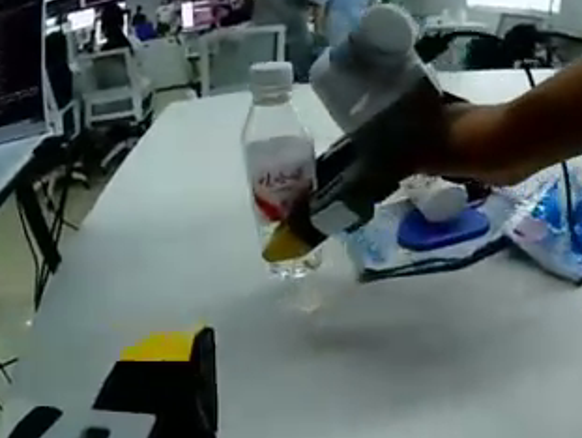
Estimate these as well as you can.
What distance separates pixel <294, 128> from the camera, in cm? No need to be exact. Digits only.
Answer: 28
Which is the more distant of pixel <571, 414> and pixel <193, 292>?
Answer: pixel <193, 292>
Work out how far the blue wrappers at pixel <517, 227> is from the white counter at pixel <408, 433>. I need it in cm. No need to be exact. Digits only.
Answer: 23
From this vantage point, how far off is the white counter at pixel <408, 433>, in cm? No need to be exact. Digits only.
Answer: 23
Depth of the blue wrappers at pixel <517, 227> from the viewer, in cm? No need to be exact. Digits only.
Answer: 35
